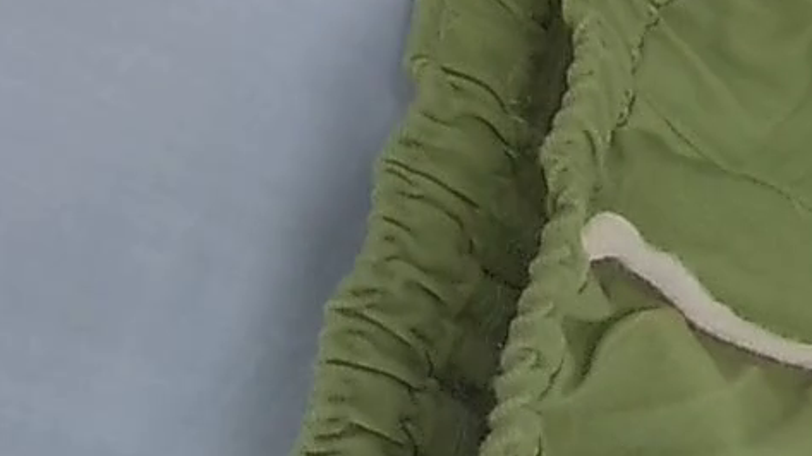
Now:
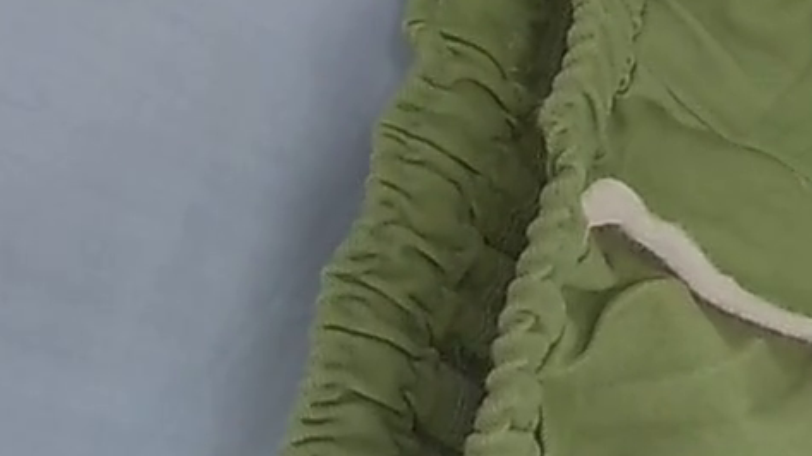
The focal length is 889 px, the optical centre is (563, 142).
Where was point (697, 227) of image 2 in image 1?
[694, 256]
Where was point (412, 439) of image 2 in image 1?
out of view
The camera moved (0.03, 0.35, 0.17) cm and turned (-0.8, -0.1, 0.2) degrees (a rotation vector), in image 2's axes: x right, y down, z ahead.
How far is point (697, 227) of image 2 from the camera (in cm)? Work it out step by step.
Same point in image 1: (694, 256)
Lens distortion: small
With the camera's turn undone = (694, 256) rotated by (0.8, 0.1, -0.2) degrees = (696, 243)
Disparity in y = 243 - 227 = 16 px
Pixels from centre = 243 - 142 = 101 px
Depth = (focal length * move down - pixels from centre * move ahead) / disparity = (889 * 0.35 - 101 * 0.17) / 16 = (311.15 - 17.17) / 16 = 293.98 / 16 = 18.4 cm
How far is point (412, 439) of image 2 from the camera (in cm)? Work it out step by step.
Same point in image 1: out of view, so can't triangulate
Depth by eye: about 13.8 cm
